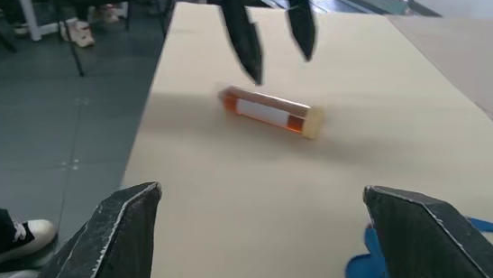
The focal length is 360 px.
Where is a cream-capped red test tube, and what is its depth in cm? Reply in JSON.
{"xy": [301, 119], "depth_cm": 33.0}
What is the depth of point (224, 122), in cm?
35.7
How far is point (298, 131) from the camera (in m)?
0.34
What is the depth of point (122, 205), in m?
0.07
